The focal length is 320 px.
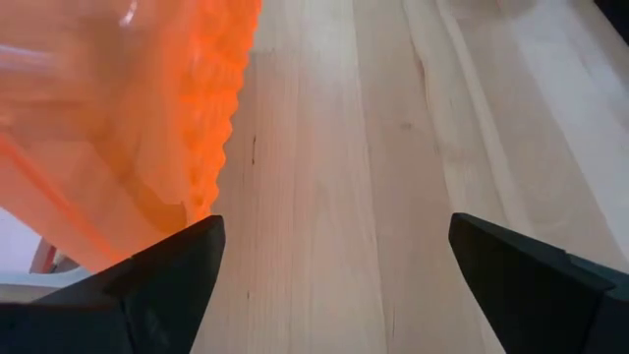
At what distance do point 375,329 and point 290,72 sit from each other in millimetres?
189

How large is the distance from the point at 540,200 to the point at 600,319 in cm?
16.4

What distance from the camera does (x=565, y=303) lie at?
6.6cm

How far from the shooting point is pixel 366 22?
0.286 meters

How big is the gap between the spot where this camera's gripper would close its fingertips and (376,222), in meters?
0.079

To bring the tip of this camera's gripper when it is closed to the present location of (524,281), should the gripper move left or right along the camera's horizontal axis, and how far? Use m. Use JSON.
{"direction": "right", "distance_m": 0.041}

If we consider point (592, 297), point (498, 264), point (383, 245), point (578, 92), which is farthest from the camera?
point (578, 92)

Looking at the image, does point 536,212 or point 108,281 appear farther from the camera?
point 536,212

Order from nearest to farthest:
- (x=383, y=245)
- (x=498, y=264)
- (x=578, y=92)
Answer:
1. (x=498, y=264)
2. (x=383, y=245)
3. (x=578, y=92)

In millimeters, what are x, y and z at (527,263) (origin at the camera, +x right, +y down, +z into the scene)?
(51, 20, 76)

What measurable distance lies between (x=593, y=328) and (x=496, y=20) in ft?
1.041

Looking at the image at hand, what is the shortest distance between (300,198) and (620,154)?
0.733 feet

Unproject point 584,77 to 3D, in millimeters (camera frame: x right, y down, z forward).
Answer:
(222, -82, 259)

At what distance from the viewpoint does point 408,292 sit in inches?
6.43

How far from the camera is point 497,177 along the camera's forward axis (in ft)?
0.673

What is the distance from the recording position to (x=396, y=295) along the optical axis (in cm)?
16.3

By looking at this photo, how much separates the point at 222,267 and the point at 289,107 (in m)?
0.119

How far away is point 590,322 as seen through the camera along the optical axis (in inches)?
2.41

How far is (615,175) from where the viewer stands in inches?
8.22

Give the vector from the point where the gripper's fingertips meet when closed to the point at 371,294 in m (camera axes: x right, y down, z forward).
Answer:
(0.020, 0.041, 0.053)

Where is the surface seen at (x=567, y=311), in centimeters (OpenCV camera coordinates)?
(5.3, 2.8, 6.6)

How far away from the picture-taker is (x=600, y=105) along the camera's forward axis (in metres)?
0.242

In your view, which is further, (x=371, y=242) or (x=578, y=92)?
(x=578, y=92)

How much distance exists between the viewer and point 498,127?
227mm

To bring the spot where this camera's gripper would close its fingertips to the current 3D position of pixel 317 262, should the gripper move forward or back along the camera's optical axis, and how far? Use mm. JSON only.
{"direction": "forward", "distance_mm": 61}

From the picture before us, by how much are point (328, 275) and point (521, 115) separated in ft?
0.617

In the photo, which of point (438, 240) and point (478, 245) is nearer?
point (478, 245)
